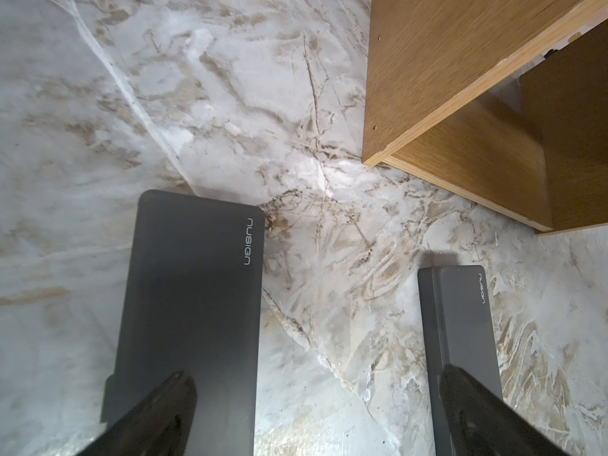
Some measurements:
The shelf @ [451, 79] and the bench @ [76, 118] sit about 8.7 in from each other.
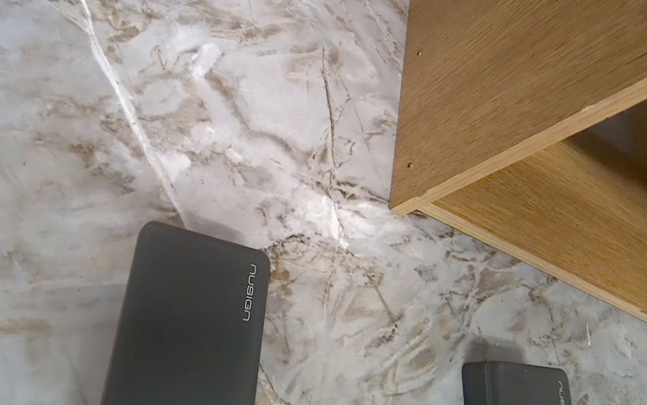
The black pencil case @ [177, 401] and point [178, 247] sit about 2.5 in from each other.
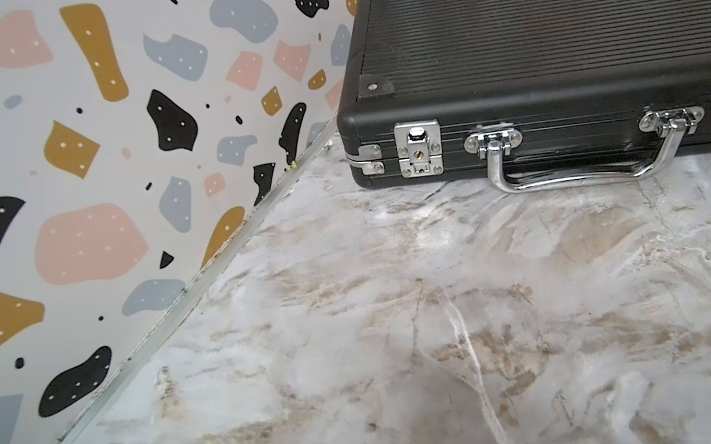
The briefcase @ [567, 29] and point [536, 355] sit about 7.7 in from each other.
